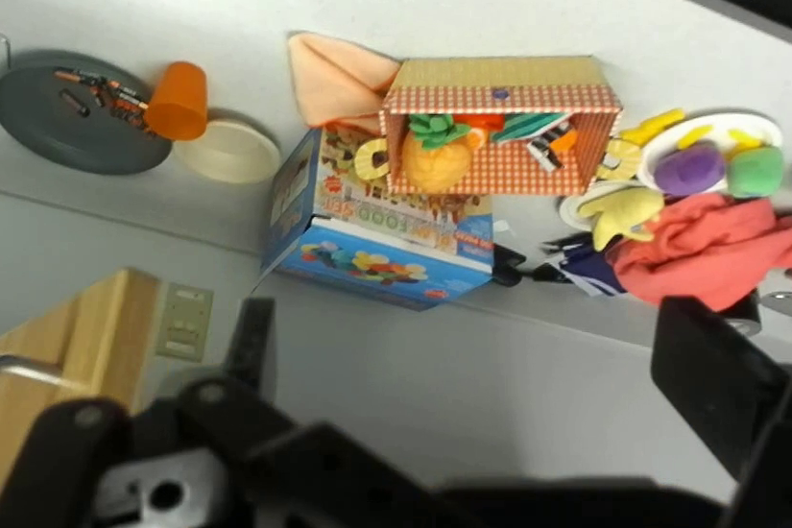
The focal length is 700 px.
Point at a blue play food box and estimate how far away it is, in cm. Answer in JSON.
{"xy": [395, 248], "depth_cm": 95.6}
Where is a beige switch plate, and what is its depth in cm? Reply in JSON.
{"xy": [190, 300], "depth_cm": 111.8}
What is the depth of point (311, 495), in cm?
8.6
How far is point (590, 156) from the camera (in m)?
0.889
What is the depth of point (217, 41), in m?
0.877
